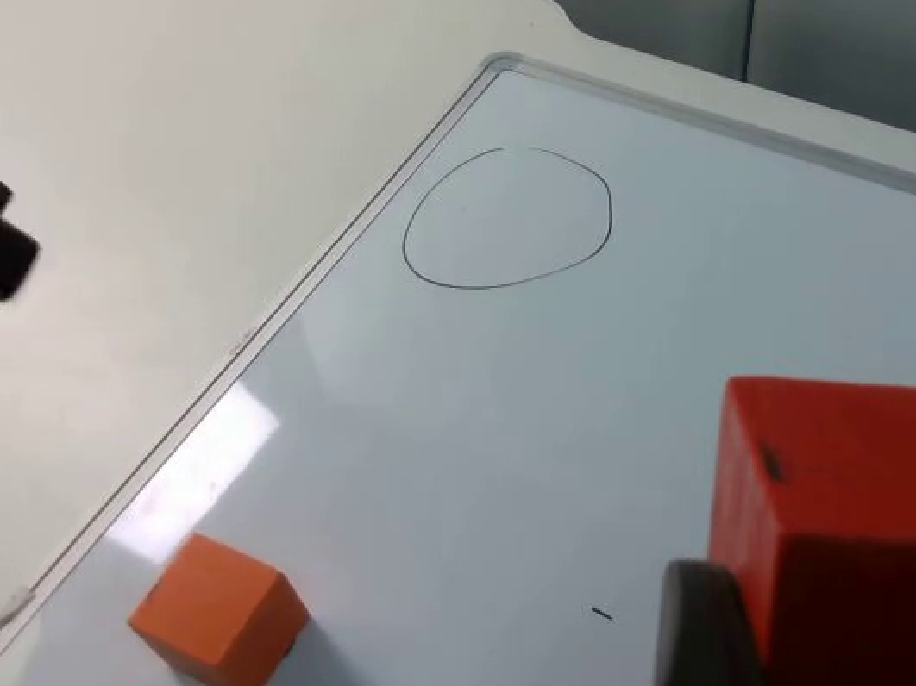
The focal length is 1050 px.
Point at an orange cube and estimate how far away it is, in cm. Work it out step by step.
Pixel: (225, 614)
Endpoints: (162, 576), (282, 657)
Span in the image = sqrt((282 - 162)**2 + (657 - 576)**2) = 145 px
True span ~ 6.7 cm
Depth = focal length * true span / span in the image = 1050 * 6.7 / 145 = 48.5 cm
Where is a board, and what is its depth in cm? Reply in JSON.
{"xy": [461, 438], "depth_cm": 56.9}
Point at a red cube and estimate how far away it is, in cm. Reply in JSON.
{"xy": [909, 533], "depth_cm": 9.2}
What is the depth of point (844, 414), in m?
0.113
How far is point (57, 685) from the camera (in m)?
0.501
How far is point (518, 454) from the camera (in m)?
0.561
